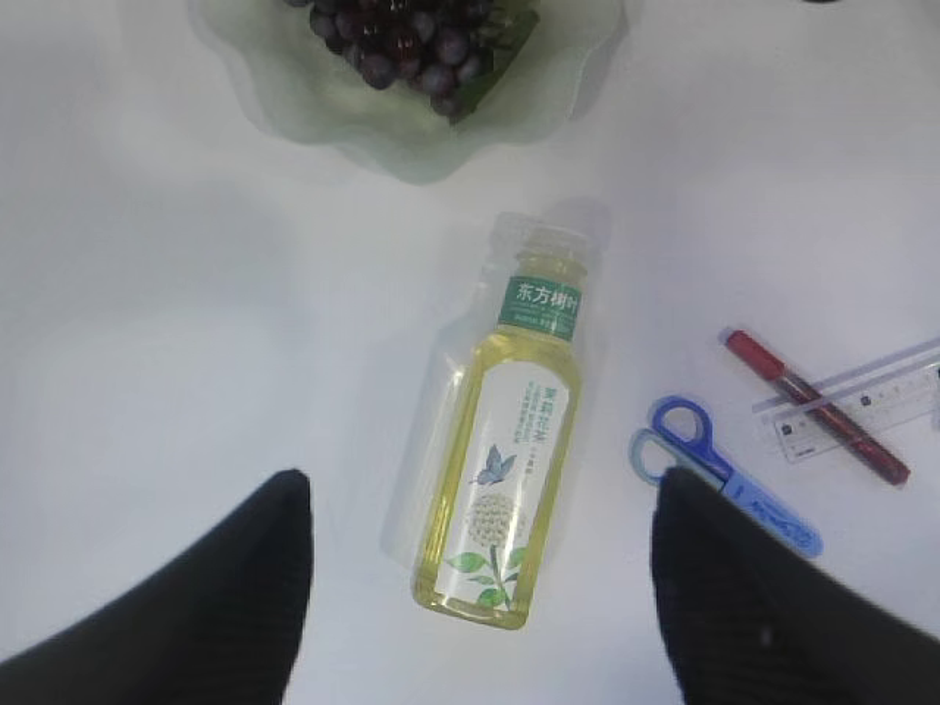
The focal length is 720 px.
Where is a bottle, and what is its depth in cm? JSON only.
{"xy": [514, 419], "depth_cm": 35.5}
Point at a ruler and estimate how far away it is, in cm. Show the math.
Pixel: (889, 392)
Edge pixels: (846, 374), (866, 430)
Span in the image = √((866 - 846)² + (430 - 374)²) = 59 px
Actual span ≈ 3.5 cm
Distance = focal length × actual span / span in the image = 720 × 3.5 / 59 = 42.7 cm
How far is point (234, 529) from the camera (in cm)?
9.7
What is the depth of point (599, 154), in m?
0.436
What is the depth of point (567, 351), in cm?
37.8
